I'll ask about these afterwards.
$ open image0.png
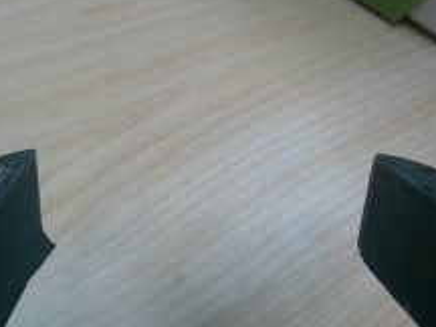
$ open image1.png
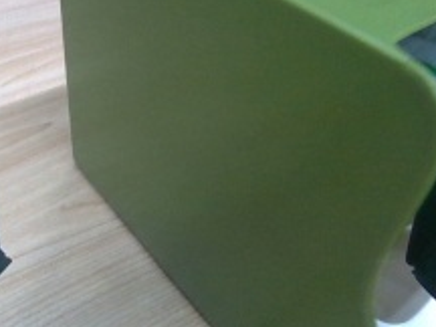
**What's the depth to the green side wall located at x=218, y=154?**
approximately 12.2 centimeters

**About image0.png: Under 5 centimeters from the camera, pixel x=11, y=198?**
no

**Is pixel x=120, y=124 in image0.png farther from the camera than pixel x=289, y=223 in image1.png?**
yes

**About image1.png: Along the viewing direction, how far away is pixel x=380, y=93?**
approximately 8.0 centimeters

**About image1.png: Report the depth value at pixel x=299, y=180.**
approximately 10.3 centimeters

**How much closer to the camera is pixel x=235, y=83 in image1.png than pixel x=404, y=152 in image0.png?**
8.3 centimeters

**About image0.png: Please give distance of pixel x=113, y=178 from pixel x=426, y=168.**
approximately 11.2 centimeters

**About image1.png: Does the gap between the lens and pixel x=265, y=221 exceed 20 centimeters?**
no

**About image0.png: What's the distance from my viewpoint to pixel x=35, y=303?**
approximately 13.5 centimeters

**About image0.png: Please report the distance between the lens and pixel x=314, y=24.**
approximately 24.3 centimeters

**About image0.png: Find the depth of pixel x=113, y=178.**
approximately 16.9 centimeters

